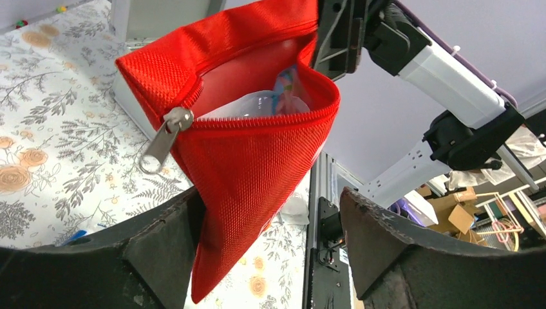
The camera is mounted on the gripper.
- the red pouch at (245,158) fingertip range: 5.4 centimetres
